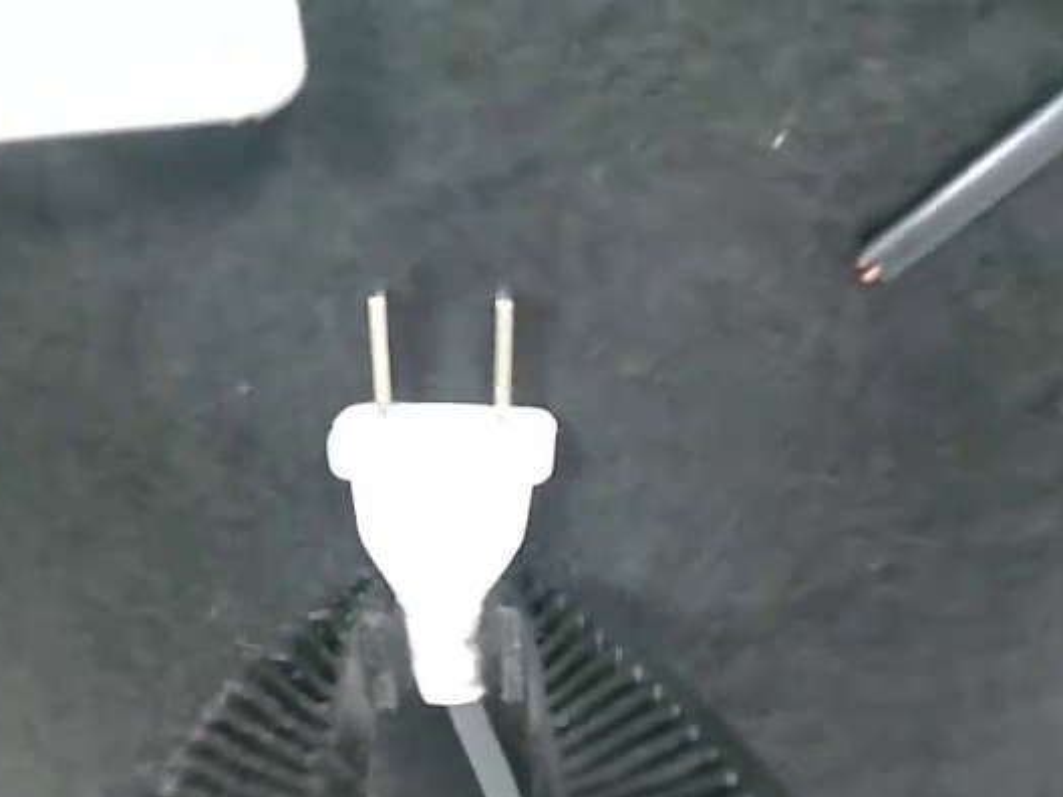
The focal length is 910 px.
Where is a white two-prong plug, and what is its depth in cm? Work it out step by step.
Position in the image: (443, 473)
Edges: (329, 457), (528, 516)
Apparent size = √((528 − 329)² + (516 − 457)²) = 208 px
Actual size ≈ 2.4 cm
Distance = focal length × actual size ÷ apparent size = 910 × 2.4 ÷ 208 = 10.5 cm
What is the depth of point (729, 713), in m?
0.124
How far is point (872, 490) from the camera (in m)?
0.109
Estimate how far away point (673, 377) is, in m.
0.102
